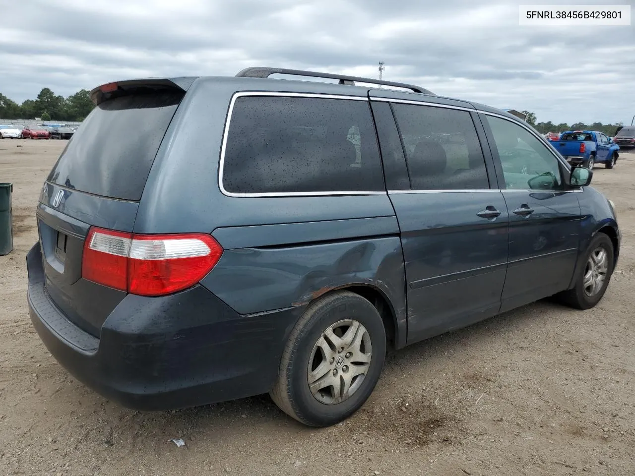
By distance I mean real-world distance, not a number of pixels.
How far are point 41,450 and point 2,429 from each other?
347 mm

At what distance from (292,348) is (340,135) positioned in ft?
3.85

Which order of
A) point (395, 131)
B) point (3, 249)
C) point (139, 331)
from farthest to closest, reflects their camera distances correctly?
point (3, 249) > point (395, 131) > point (139, 331)

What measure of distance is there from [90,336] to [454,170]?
240cm

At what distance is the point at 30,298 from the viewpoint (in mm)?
2992

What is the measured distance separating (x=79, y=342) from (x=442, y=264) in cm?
208

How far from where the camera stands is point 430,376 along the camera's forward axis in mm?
3484

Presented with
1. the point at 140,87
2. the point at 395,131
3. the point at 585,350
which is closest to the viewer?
the point at 140,87

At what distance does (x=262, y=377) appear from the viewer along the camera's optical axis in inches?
98.7

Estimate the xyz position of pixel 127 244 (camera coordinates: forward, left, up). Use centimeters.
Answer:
(219, 81, -3)

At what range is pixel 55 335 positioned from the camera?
100 inches

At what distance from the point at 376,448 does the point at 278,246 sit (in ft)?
3.91

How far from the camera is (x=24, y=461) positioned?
252 cm

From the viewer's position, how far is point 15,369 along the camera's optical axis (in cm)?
340

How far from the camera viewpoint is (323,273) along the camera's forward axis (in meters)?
2.57

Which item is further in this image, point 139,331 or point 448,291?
point 448,291

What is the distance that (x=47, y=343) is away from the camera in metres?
2.67

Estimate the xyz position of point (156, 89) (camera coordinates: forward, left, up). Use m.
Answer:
(2.57, 0.80, 0.74)

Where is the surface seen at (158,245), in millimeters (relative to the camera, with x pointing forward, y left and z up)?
(2164, 665, -30)

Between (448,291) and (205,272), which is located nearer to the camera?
(205,272)

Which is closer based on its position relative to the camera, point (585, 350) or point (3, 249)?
point (585, 350)

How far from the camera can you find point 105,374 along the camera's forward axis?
2.27m

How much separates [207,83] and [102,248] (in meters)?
0.90
